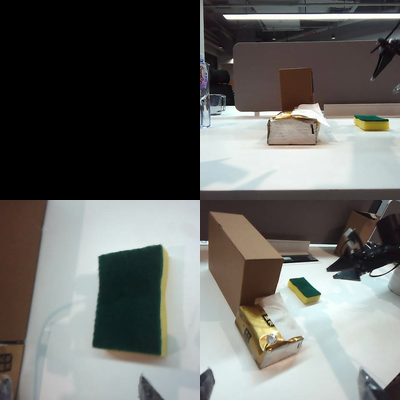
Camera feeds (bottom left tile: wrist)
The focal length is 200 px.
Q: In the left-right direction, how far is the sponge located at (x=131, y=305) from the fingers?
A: right 4.3 centimetres
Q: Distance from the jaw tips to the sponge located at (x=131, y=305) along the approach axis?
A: 10.1 centimetres
